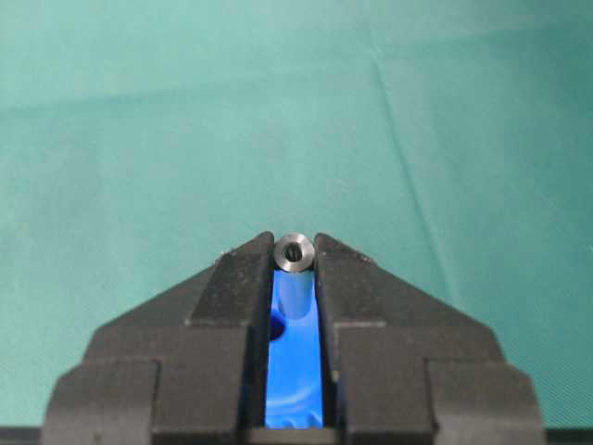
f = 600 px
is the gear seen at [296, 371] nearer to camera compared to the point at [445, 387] Nope.
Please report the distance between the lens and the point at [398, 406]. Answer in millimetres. The camera is 79 mm from the point at [398, 406].
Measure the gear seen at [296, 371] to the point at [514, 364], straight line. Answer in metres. About 0.11 m apart.
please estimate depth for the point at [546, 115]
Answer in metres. I'd estimate 0.33 m.
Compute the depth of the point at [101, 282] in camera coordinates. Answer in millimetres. Maybe 285 mm.
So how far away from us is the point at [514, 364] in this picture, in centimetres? Looks like 26 cm.
